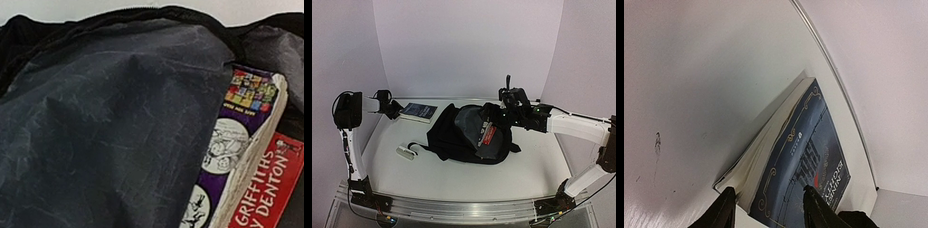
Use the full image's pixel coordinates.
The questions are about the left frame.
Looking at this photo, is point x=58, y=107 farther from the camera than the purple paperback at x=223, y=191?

no

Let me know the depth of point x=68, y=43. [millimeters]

251

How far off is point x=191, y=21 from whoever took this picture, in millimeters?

259

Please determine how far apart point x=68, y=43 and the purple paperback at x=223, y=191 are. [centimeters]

14.5

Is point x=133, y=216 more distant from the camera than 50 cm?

no

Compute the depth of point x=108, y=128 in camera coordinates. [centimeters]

23.5

